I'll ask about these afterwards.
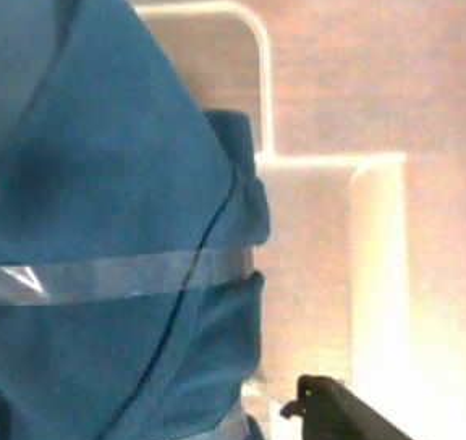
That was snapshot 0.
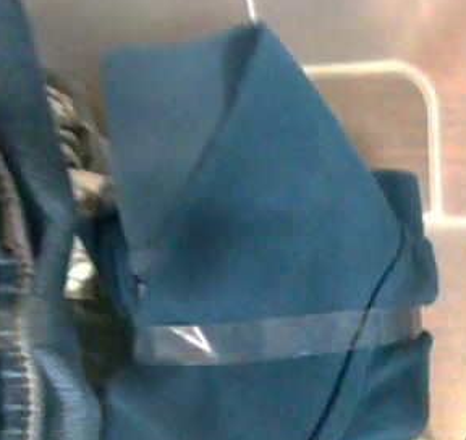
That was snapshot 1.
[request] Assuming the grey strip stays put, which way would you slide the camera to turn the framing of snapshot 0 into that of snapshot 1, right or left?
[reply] left
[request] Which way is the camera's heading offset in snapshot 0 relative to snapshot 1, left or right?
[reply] right
